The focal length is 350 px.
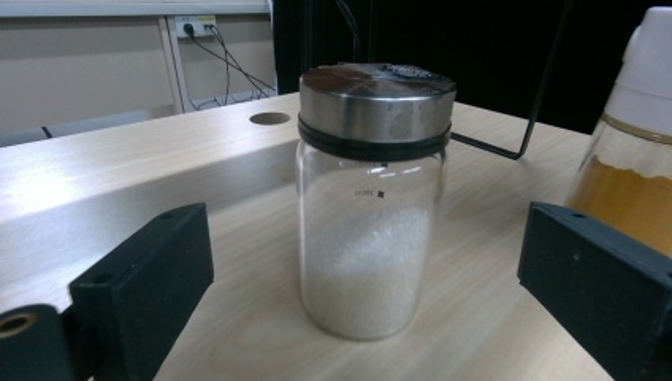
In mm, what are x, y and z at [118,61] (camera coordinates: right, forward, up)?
(-671, 1050, 400)

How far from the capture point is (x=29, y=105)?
0.95 metres

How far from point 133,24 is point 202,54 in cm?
22.2

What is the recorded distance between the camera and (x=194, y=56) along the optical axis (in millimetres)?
1192

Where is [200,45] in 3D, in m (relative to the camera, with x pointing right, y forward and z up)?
(-0.471, 1.189, 0.507)

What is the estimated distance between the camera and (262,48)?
4.446 ft

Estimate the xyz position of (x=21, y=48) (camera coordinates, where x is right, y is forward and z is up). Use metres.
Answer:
(-0.828, 0.902, 0.376)

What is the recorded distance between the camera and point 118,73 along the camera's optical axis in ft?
3.48

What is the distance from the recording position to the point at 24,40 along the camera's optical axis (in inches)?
35.48

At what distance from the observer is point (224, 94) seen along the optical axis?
1.32 metres

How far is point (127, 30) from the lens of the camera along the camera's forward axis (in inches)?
40.93

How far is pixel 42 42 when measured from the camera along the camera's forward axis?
3.028 ft

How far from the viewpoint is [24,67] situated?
0.92 m

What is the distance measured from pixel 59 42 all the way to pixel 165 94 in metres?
0.30

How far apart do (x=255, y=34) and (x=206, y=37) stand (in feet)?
0.66
